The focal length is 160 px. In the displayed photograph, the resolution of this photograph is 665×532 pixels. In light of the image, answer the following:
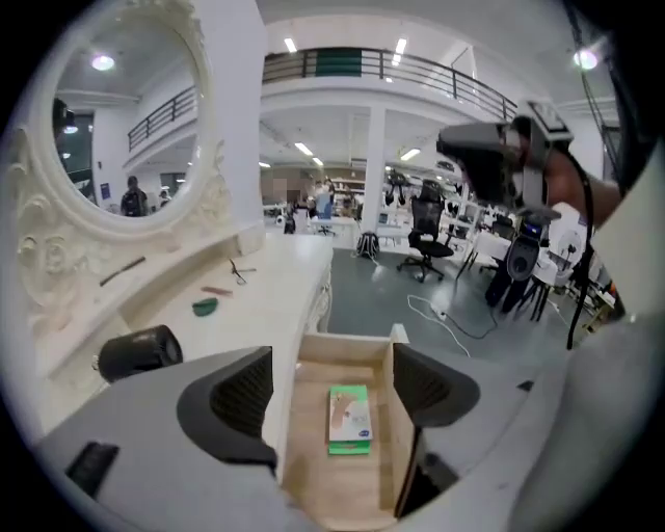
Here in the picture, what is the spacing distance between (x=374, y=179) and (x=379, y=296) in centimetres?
180.6

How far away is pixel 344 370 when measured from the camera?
31.8 cm

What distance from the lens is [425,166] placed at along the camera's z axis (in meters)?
2.244

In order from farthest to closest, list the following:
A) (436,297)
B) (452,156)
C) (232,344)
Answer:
(436,297)
(232,344)
(452,156)

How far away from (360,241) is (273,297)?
231.6cm

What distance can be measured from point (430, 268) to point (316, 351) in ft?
7.659

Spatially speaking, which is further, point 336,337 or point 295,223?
point 295,223

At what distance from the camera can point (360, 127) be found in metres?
2.694

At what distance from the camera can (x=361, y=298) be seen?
1.676 metres

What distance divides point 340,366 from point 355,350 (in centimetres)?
6.0

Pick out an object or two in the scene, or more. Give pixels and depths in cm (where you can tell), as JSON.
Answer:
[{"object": "drawer", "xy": [344, 347], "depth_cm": 31.3}, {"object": "box", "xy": [351, 418]}]

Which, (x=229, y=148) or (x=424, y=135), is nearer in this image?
(x=229, y=148)

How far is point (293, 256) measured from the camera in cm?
52.2

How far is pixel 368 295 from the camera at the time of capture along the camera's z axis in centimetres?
171.9

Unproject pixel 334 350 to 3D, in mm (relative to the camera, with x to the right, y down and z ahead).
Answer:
(0, 185, 317)

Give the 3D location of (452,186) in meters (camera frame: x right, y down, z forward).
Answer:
(2.157, -1.456, 2.265)

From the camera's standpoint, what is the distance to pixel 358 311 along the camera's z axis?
1.503 meters

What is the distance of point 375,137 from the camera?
1.950 meters
